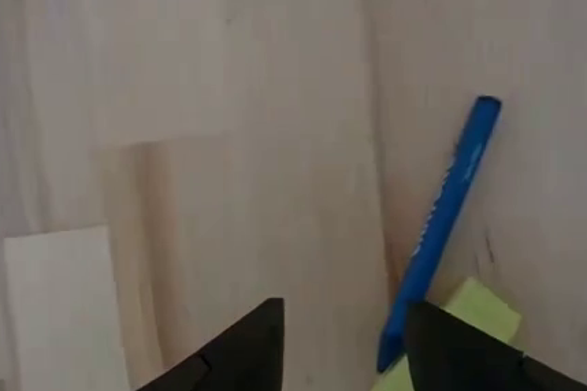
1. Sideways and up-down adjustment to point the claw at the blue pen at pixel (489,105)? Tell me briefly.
The offset is 0.041 m right and 0.050 m up.
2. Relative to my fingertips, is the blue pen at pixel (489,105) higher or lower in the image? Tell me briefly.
In the image, the blue pen at pixel (489,105) appears higher than the fingertips.
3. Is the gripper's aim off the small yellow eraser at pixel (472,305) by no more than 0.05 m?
yep
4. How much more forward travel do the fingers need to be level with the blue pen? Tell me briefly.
About 0.040 m.
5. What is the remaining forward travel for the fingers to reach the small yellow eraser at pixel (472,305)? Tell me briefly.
0.025 m from the fingertips.
